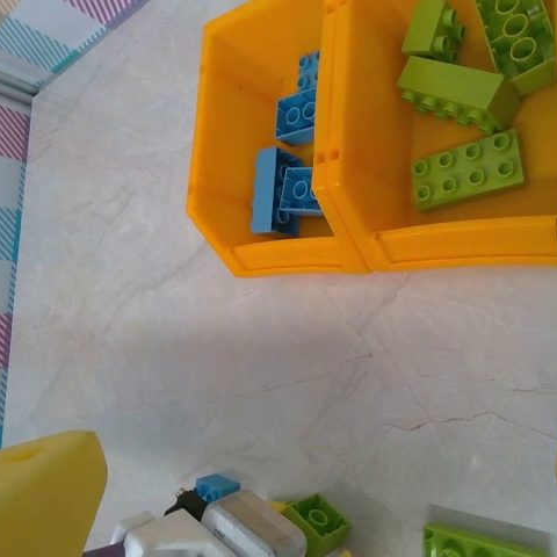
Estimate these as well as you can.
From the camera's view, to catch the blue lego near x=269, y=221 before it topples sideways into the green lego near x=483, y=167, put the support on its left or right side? right
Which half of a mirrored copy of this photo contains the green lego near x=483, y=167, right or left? left
